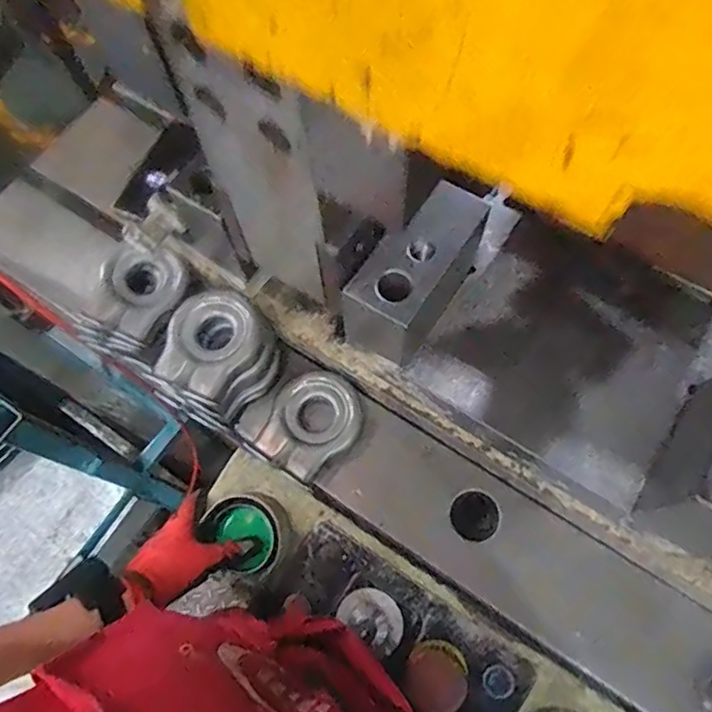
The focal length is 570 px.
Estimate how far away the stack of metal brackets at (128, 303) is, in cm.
63.9
